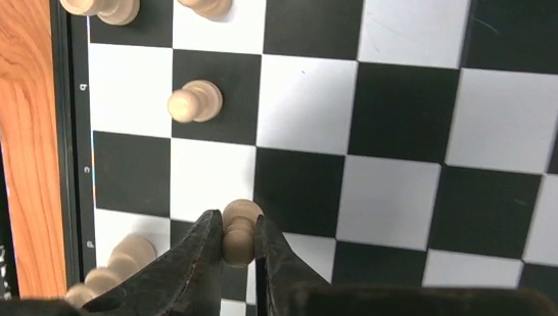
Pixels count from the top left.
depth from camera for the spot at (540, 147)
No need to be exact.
I'd say 0.16m.

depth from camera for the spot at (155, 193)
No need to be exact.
I'd say 0.19m.

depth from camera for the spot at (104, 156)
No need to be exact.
I'd say 0.18m.

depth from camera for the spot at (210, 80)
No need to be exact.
I'd say 0.17m.

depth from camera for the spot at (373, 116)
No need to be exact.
I'd say 0.17m.

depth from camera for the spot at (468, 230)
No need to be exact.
I'd say 0.17m.

